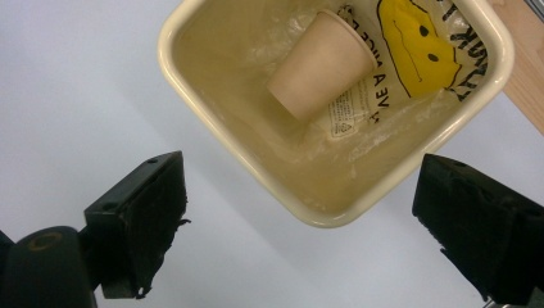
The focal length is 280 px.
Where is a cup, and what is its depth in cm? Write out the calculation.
Pixel: (329, 60)
Opposite edges: (282, 104), (354, 32)
Apparent size = √((354 − 282)² + (104 − 32)²) = 102 px
Real size ≈ 8.0 cm
Depth = focal length × real size / apparent size = 280 × 8.0 / 102 = 22.0 cm
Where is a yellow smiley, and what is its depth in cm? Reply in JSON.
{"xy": [427, 67], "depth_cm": 21.2}
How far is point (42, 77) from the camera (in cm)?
29.2
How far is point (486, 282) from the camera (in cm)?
6.8
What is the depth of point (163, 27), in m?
0.149
